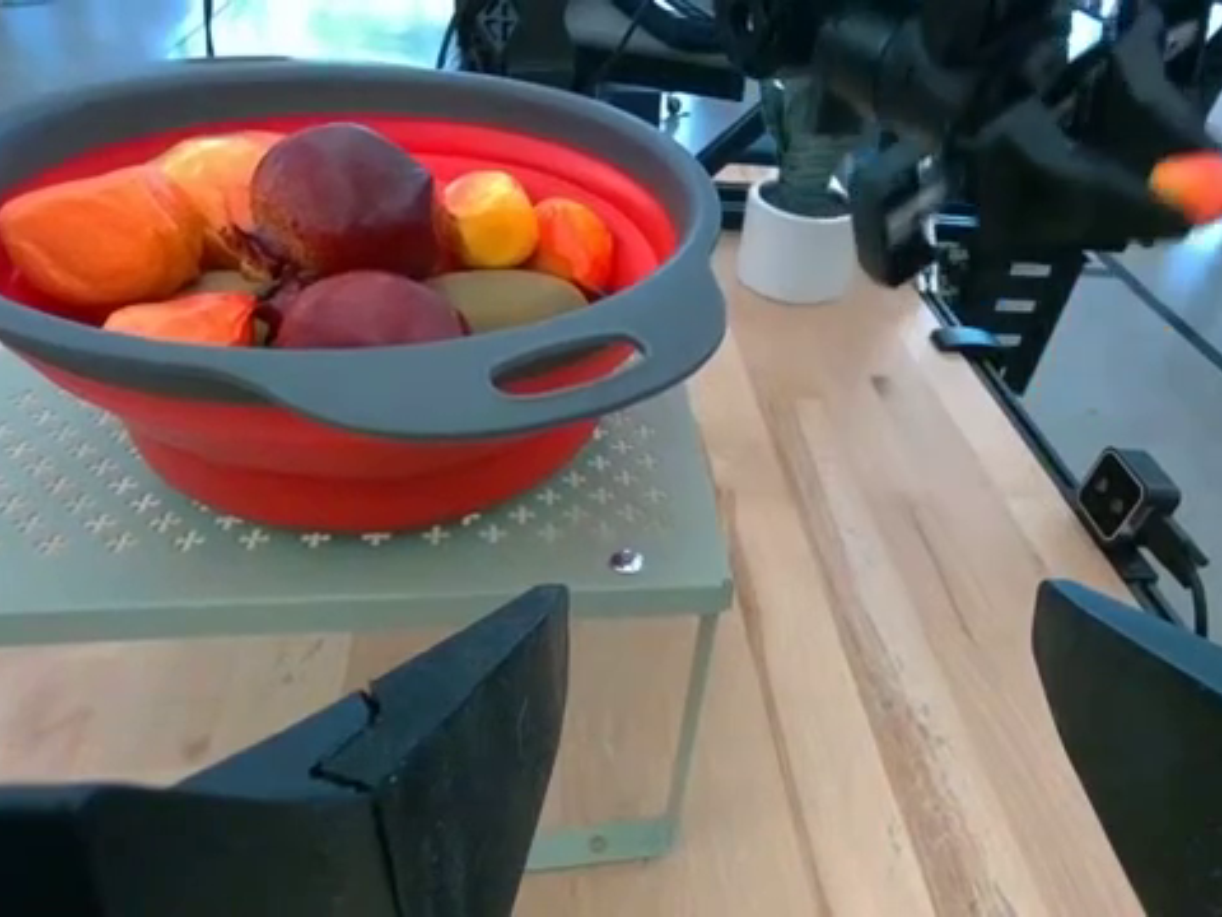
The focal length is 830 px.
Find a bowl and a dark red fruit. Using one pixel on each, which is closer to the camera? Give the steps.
Bowl: at (385, 436), depth ≈ 14.4 cm
Dark red fruit: at (367, 306), depth ≈ 18.9 cm
Depths: 14.4 < 18.9
Closer to the camera: bowl
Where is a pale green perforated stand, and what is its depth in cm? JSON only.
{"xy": [80, 556], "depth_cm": 21.1}
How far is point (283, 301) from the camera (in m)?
0.198
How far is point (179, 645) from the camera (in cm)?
36.8
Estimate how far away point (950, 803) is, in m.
0.358
